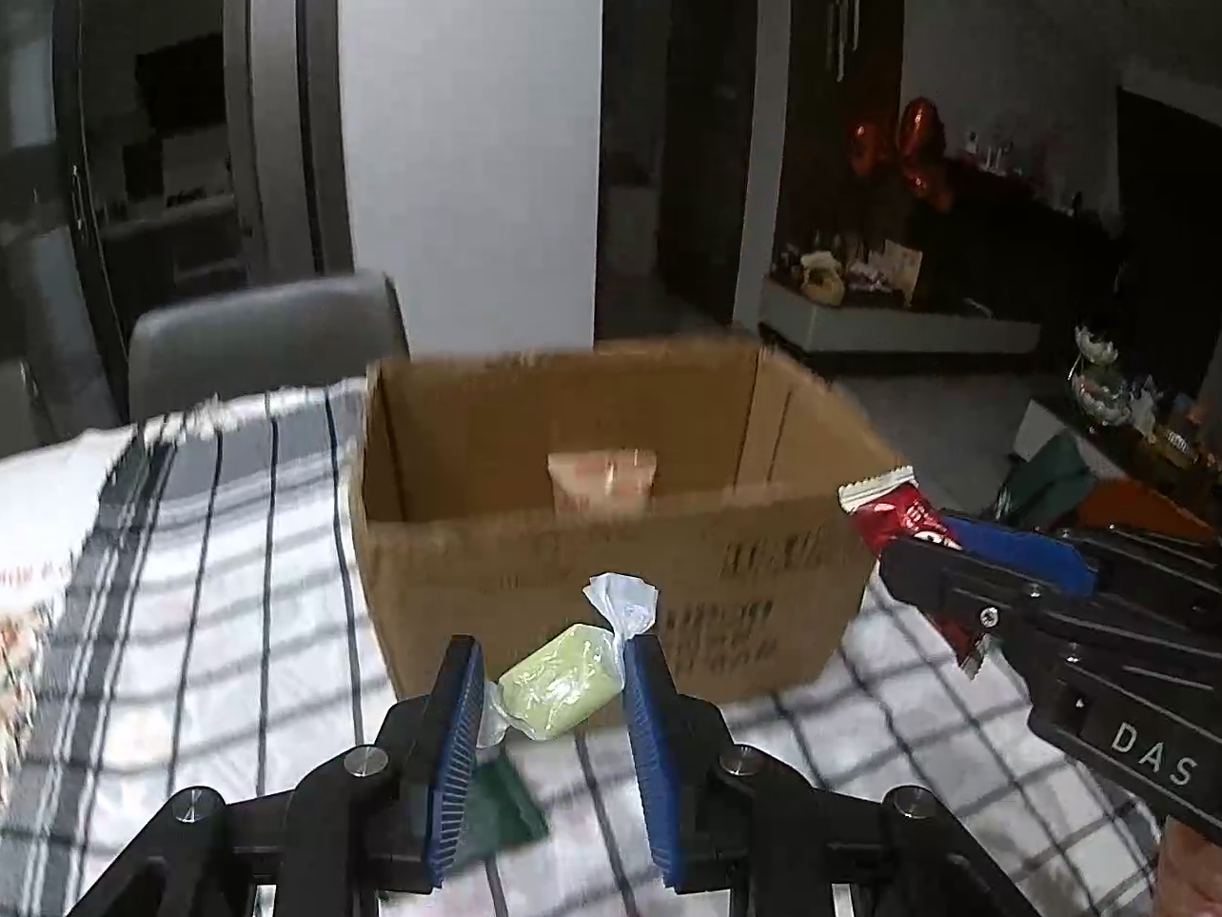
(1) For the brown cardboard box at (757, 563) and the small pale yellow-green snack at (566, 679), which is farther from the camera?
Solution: the brown cardboard box
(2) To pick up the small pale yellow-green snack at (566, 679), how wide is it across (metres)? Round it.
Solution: 0.02 m
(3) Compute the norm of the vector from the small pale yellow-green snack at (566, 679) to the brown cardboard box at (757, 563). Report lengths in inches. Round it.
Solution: 5 in
